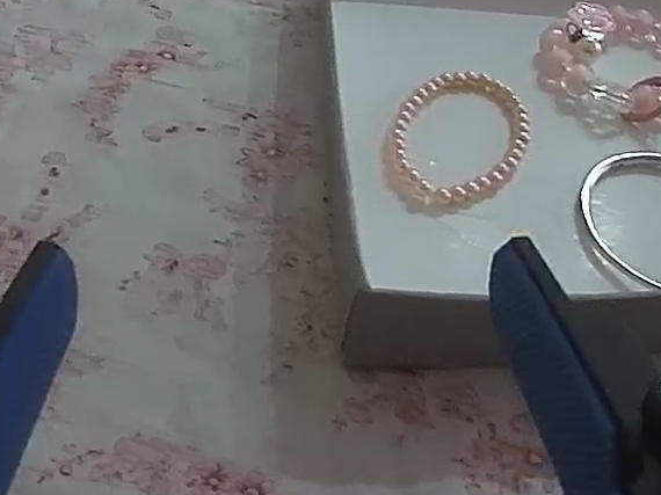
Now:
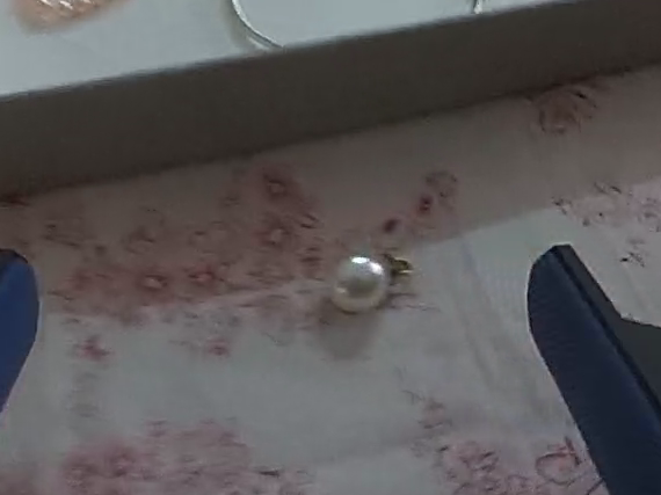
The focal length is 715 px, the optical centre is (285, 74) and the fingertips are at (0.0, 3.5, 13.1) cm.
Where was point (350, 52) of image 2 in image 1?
out of view
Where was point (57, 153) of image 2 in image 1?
[482, 342]
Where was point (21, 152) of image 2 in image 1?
[449, 339]
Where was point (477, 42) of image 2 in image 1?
out of view
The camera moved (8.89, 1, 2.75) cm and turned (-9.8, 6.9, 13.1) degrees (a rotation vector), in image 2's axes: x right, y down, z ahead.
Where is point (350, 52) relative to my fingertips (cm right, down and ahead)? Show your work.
Match in image 1: out of view, so can't triangulate
Estimated depth ≈ 14.7 cm
Right of the camera = (x - centre x) × depth / focal length = (350 - 285) × 14.7 / 715 = 1.3 cm
Down from the camera = (y - centre y) × depth / focal length = (52 - 74) × 14.7 / 715 = -0.5 cm
Offset = (right, down, depth) - fingertips = (1.3, -0.5, 14.7) - (0.0, 3.5, 13.1) = (1.3, -4.0, 1.6) cm
Between the fingers? no
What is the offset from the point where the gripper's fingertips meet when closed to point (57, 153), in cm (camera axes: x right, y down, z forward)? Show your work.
Match in image 1: (482, 342)
Lens distortion: too large to triangulate
Estimated depth ≈ 15.0 cm
Right of the camera ≈ -5.0 cm
Down from the camera ≈ 1.7 cm
Offset = (right, down, depth) - fingertips = (-5.0, 1.7, 15.0) - (0.0, 3.5, 13.1) = (-5.0, -1.8, 1.9) cm
Between the fingers? no
